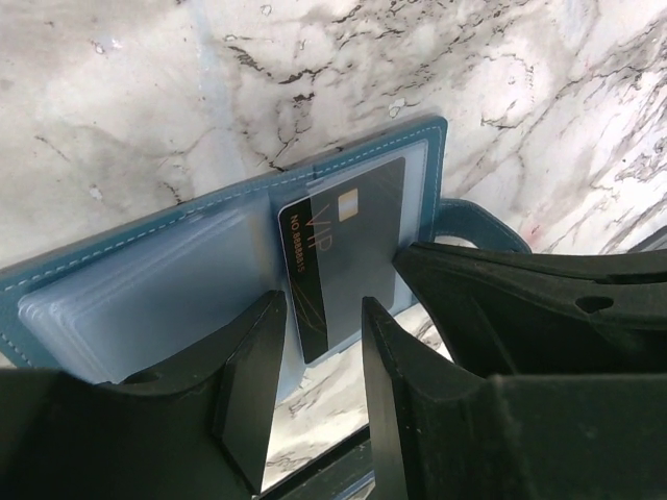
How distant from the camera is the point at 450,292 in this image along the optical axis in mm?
163

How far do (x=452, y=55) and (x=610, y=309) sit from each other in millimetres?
99

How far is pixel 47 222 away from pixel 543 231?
26.3cm

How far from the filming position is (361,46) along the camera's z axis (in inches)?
4.87

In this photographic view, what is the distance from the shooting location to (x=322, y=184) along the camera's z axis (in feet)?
0.44

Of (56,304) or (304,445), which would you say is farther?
(304,445)

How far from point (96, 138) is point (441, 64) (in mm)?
113

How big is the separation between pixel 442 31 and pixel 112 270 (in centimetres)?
12.7

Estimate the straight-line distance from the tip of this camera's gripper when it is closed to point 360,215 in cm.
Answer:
3.7

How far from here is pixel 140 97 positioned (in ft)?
0.33

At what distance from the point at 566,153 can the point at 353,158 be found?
0.497 feet

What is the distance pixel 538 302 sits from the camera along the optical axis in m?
0.13

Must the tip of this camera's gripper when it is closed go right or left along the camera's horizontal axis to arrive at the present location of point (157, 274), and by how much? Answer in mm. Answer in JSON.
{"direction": "left", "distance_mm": 43}

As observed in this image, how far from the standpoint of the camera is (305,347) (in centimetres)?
17.5

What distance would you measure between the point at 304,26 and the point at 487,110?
0.09 metres

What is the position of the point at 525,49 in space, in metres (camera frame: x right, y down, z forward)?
(0.076, -0.083, 0.163)

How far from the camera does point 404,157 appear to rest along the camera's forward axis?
0.496ft

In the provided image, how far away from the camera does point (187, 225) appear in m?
0.12

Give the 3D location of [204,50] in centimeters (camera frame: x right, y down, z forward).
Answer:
(-3.3, -5.1, 10.2)

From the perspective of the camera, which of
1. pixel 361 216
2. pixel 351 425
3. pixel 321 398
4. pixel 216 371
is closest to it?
pixel 216 371

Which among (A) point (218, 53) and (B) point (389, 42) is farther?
(B) point (389, 42)

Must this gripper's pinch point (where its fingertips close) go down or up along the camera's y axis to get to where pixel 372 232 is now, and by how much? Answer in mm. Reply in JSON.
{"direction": "up", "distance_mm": 27}

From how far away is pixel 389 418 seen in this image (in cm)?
7.2

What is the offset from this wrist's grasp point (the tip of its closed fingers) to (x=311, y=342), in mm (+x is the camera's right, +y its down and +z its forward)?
(-4, 19, 27)

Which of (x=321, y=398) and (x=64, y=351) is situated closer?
(x=64, y=351)

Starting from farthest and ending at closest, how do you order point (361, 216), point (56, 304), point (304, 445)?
point (304, 445)
point (361, 216)
point (56, 304)

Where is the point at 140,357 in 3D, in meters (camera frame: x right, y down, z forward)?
(-0.058, 0.030, 0.120)
